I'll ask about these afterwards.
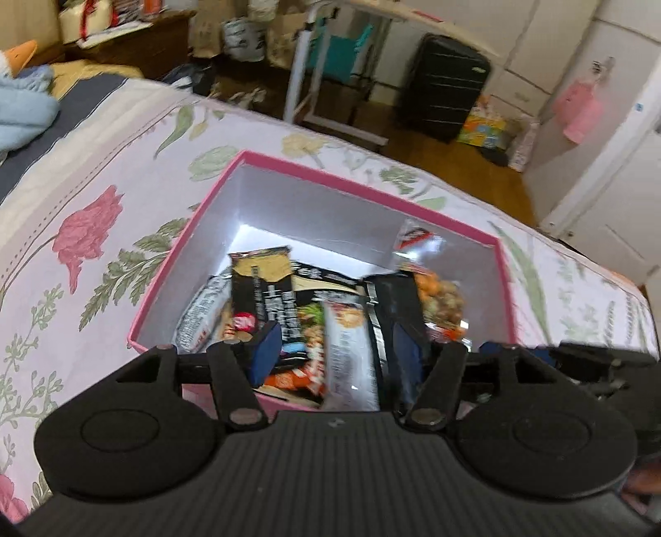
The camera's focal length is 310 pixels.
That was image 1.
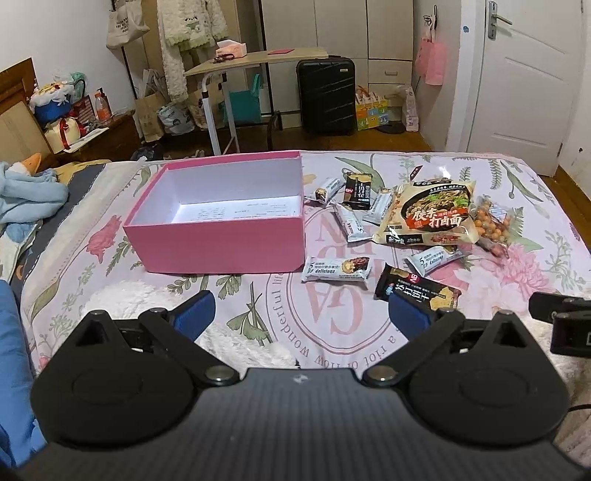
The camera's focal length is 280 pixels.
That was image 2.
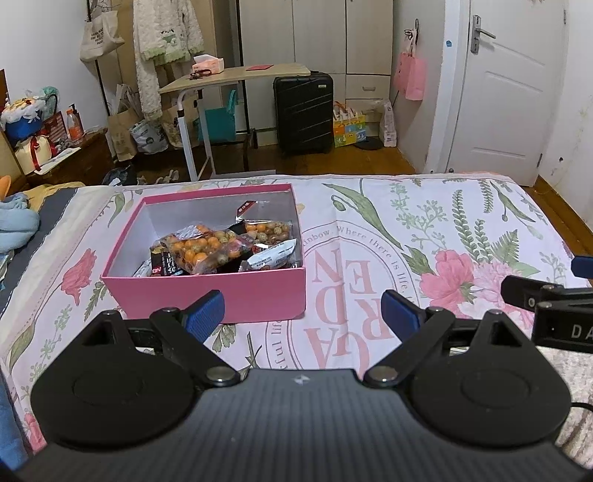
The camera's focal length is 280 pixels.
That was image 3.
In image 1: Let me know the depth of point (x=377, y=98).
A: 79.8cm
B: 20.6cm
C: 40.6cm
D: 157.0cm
D: 157.0cm
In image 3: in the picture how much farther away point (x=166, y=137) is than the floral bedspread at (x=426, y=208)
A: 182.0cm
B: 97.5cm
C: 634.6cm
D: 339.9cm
B: 97.5cm
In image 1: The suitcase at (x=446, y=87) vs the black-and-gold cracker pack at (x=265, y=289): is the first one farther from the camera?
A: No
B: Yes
B: Yes
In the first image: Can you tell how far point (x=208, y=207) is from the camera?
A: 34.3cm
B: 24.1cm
B: 24.1cm
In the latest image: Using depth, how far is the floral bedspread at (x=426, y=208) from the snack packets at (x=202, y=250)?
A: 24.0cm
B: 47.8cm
B: 47.8cm
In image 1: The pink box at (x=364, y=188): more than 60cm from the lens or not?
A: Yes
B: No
B: No
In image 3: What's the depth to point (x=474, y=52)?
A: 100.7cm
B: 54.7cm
A: 100.7cm
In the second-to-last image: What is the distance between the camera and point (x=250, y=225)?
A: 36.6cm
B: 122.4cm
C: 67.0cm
A: 36.6cm
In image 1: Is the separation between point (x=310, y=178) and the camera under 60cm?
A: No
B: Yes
B: Yes
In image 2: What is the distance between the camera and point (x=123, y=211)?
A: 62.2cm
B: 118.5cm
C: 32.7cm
A: 62.2cm
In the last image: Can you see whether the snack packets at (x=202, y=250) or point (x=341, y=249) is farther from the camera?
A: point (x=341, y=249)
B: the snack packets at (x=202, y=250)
A: point (x=341, y=249)
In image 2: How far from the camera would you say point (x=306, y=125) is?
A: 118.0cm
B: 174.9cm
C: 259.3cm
B: 174.9cm
